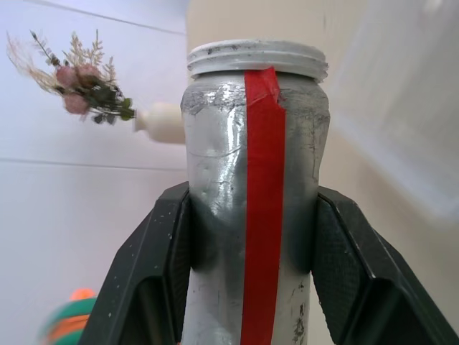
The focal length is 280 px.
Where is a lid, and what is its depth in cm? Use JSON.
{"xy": [237, 54], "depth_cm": 7.2}
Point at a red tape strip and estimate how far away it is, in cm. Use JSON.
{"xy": [265, 114], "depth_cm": 7.0}
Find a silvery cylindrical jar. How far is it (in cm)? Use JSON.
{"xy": [214, 114], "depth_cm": 7.4}
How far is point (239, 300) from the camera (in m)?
0.078
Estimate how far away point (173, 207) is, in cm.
7.8
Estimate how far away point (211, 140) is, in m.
0.075
